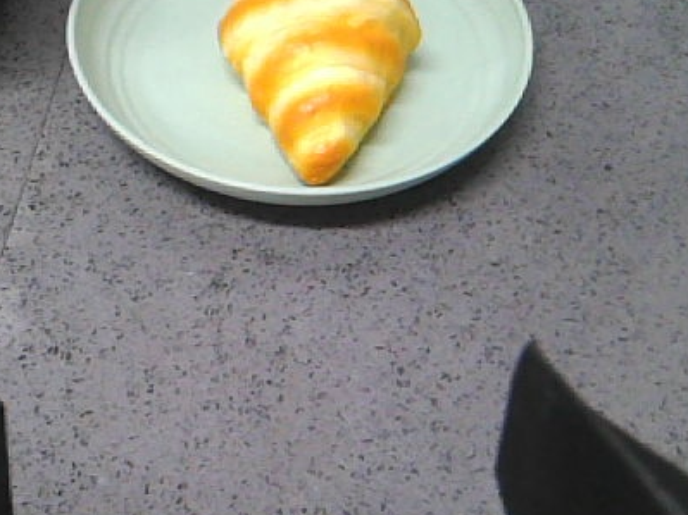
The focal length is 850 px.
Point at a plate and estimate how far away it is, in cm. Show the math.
Pixel: (152, 71)
Opposite edges: (69, 47), (531, 47)
Size in the image = 531 - 69 = 462 px
Real size ~ 19.2 cm
Depth = focal length * real size / size in the image = 850 * 19.2 / 462 = 35.3 cm
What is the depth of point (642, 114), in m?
0.368
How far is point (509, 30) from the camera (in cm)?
36.7
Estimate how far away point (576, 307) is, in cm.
30.8
